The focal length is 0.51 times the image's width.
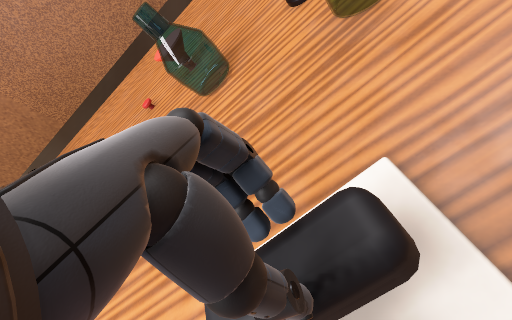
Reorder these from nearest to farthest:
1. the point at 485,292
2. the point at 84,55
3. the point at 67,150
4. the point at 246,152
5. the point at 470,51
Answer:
the point at 246,152 < the point at 485,292 < the point at 470,51 < the point at 67,150 < the point at 84,55

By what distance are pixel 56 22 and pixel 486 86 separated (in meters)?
1.701

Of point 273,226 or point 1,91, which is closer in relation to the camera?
point 273,226

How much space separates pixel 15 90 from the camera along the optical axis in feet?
4.745

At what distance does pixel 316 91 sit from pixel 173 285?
1.060 feet

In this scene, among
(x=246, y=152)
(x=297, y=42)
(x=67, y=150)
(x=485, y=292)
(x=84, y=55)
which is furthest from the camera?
(x=84, y=55)

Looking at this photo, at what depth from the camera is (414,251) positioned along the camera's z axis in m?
0.130

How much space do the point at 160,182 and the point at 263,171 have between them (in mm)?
81

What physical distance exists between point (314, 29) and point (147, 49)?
6.912ft

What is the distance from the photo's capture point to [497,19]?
250 millimetres

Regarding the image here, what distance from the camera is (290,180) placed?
31.7 centimetres

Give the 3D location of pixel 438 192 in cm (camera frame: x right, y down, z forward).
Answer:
(14.5, 2.6, 21.3)

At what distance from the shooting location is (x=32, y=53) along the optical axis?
1362 millimetres

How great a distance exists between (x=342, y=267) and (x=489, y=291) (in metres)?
0.112

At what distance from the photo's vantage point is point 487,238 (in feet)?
0.595

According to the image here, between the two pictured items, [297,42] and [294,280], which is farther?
[297,42]

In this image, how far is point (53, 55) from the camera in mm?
1391

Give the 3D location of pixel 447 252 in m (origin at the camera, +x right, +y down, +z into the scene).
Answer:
(0.132, 0.064, 0.185)

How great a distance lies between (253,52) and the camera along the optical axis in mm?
538

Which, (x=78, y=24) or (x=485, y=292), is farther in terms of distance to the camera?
(x=78, y=24)

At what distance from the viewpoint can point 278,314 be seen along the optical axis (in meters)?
0.104

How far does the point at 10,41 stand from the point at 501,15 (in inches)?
71.89

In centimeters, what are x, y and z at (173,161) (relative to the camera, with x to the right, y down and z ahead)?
(-2.6, 0.0, 8.3)
